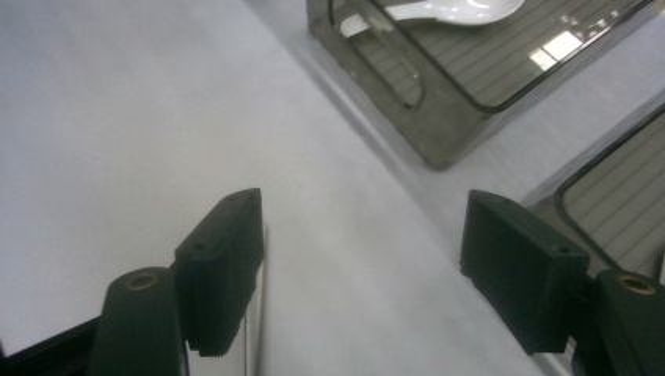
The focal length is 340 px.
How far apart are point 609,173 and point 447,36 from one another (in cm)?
14.5

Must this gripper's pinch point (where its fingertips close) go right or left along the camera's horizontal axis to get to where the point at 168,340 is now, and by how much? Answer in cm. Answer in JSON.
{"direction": "left", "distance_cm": 3.3}

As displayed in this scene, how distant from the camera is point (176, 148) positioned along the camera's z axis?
0.741 feet

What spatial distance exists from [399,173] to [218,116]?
12.8cm

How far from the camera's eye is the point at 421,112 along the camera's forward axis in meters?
0.191

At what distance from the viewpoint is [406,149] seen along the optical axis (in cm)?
22.8

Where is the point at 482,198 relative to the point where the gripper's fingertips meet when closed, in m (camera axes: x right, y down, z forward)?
(0.032, -0.004, -0.020)

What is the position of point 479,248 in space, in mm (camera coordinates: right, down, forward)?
(39, 16, 91)

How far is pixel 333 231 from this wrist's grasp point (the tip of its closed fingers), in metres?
0.100

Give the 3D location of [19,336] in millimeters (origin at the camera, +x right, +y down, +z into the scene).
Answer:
(-173, 82, 189)

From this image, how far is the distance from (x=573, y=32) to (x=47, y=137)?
387 millimetres

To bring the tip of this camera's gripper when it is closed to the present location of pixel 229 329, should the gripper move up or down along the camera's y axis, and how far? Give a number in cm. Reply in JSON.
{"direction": "down", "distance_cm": 2.4}

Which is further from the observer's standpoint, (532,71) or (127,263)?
(532,71)

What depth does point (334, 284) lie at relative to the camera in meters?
0.200

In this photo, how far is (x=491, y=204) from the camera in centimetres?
8.8

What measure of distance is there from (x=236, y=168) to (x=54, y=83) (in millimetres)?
149

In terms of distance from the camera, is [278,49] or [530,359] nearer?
[530,359]

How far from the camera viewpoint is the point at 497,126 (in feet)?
0.656

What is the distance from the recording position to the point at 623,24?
0.569 feet

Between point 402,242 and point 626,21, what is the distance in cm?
16.3

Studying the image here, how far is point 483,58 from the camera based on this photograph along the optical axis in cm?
25.0

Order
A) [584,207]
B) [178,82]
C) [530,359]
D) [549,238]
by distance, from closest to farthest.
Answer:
[549,238], [530,359], [584,207], [178,82]

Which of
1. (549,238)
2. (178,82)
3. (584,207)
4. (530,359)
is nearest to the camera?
(549,238)

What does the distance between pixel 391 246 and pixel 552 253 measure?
0.470 ft

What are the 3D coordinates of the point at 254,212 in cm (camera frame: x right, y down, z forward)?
(-2.1, 0.6, 9.1)

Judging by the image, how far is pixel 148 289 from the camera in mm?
62

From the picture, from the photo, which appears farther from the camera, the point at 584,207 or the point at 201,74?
the point at 201,74
